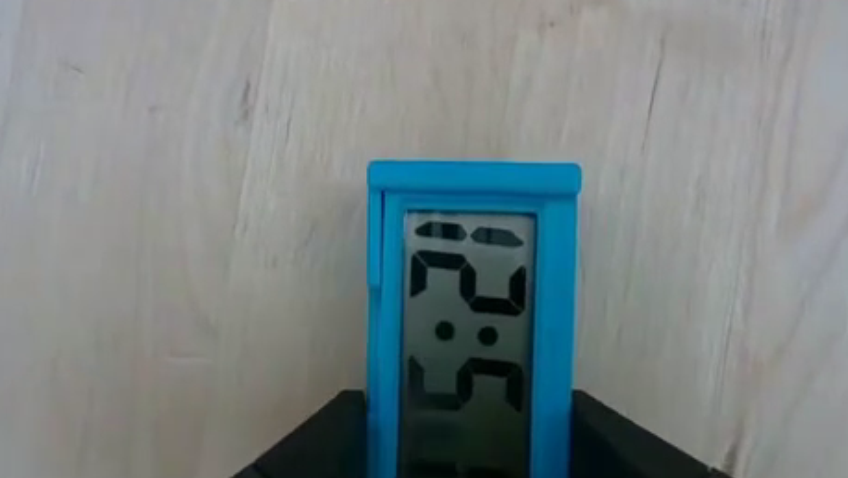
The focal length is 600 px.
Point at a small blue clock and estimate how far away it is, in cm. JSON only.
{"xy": [473, 221], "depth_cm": 9.8}
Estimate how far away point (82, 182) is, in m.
0.11
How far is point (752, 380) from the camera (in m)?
0.11
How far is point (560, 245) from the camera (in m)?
0.10
